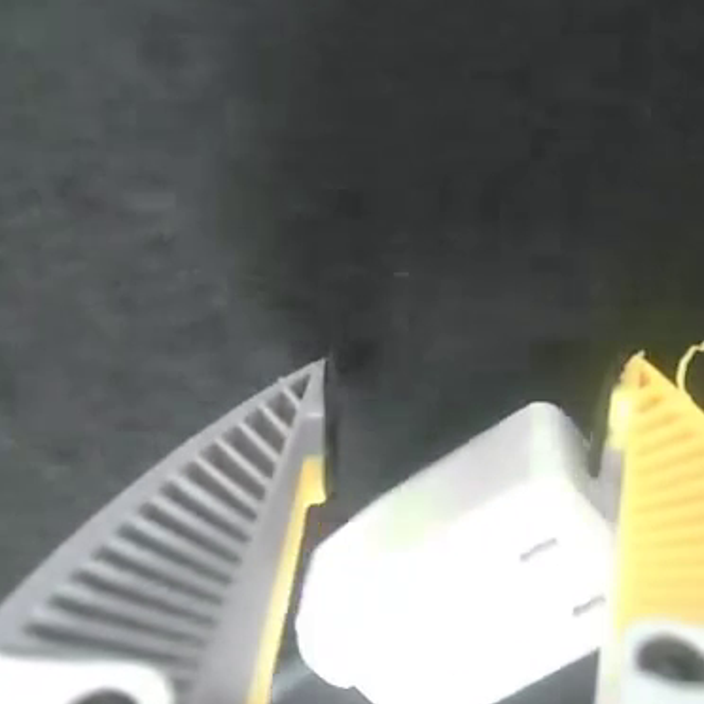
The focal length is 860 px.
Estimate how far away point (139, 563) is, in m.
0.087
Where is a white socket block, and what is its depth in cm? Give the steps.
Position in the image: (468, 593)
Opposite edges: (402, 485), (526, 686)
Apparent span = sqrt((526 - 402)^2 + (686 - 485)^2) = 236 px
Actual span ≈ 3.3 cm
Distance = focal length * actual span / apparent span = 860 * 3.3 / 236 = 12.0 cm
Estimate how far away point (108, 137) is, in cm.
11.7
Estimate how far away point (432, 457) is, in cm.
13.6
